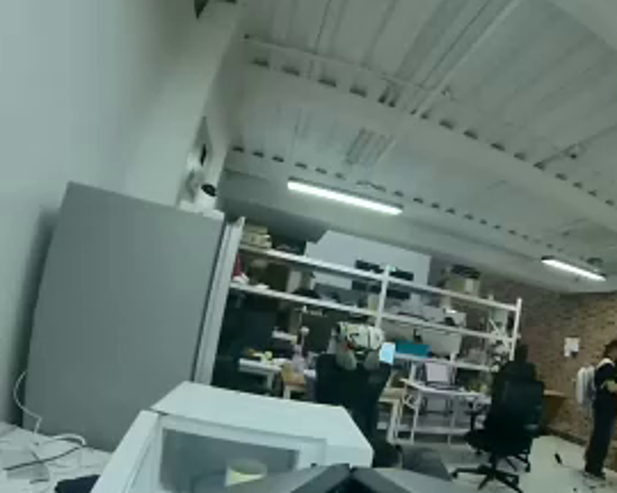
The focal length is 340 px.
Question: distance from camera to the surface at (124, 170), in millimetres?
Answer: 1564 millimetres

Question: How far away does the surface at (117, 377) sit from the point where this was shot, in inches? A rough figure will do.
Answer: 36 inches

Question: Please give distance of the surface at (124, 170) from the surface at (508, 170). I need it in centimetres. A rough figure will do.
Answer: 277 centimetres

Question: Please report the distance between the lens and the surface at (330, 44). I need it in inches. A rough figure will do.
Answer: 84 inches

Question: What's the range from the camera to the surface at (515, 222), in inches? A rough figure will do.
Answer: 155 inches

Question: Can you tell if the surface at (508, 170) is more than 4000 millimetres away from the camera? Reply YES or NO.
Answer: NO

